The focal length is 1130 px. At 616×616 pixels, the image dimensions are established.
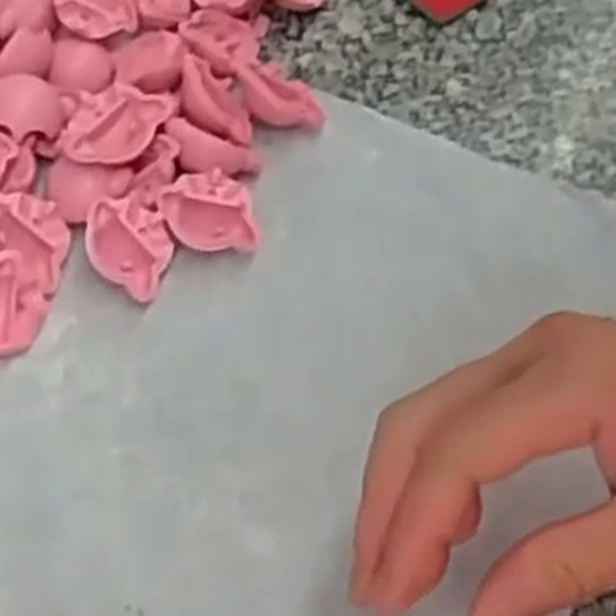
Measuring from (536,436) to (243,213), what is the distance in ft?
0.513

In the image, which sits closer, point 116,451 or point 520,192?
point 116,451

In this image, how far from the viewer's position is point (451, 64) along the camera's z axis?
0.445 meters

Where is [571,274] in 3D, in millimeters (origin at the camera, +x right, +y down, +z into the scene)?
(94, -12, 404)

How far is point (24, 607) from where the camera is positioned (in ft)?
1.129

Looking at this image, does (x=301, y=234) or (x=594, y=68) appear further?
(x=594, y=68)

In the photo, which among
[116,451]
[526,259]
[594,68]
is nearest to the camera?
[116,451]

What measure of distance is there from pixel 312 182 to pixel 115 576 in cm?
15.7

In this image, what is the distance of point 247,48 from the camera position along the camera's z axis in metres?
0.433

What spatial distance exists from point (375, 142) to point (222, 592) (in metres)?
0.177

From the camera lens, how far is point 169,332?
1.276 ft

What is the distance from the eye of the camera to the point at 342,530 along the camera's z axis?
0.353 metres

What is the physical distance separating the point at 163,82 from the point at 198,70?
0.051 ft

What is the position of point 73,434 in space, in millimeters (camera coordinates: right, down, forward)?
(-76, 41, 369)

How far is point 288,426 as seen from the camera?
14.79 inches

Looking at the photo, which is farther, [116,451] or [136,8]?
[136,8]

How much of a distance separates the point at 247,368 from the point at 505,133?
0.139 m

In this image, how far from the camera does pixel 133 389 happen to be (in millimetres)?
379

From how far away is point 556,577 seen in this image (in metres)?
0.273

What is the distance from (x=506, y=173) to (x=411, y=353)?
85 mm

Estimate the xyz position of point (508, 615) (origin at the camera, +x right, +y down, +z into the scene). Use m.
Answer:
(0.048, 0.073, 0.274)

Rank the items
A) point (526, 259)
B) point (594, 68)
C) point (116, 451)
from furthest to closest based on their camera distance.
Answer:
point (594, 68) > point (526, 259) > point (116, 451)

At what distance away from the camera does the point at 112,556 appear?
0.352m
